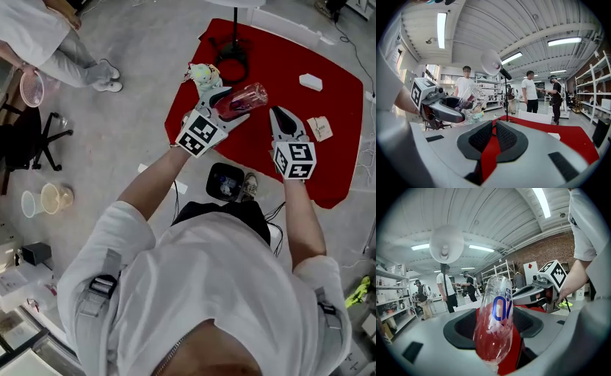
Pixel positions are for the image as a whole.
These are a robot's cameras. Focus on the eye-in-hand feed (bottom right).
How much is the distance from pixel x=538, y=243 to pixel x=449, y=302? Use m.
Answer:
4.042m.
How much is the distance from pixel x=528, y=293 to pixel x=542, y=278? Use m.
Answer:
0.066m.
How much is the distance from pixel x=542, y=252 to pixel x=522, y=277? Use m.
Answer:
1.488m.
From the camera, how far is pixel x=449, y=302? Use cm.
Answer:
131.1cm.
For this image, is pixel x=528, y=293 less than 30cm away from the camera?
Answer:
Yes.
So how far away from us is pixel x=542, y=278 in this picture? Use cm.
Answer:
13.8cm.
